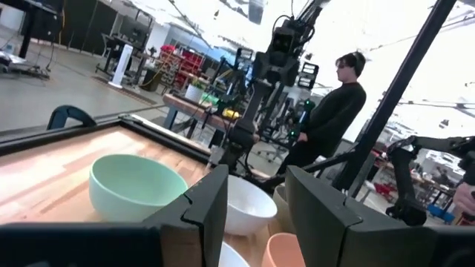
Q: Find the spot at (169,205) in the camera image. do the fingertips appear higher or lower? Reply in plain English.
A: The fingertips are higher in the camera image.
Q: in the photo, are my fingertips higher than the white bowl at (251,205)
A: Yes.
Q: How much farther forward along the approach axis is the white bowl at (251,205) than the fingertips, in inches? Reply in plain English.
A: The remaining forward travel before the fingers are even with the white bowl at (251,205) is 13.9 in.
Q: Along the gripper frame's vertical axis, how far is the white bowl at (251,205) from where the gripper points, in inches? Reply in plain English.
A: The up/down move of the end effector in its own frame that lines it up with the white bowl at (251,205) is 10.7 in down.
